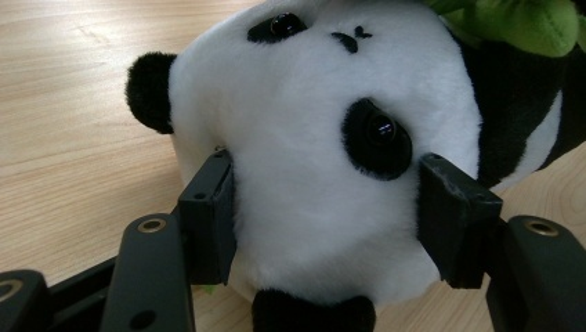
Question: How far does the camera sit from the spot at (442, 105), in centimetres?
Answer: About 9.4cm.

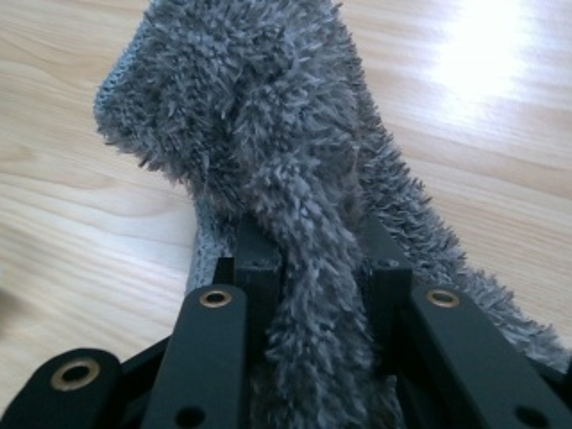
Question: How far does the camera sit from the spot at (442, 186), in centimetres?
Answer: About 15.7cm.

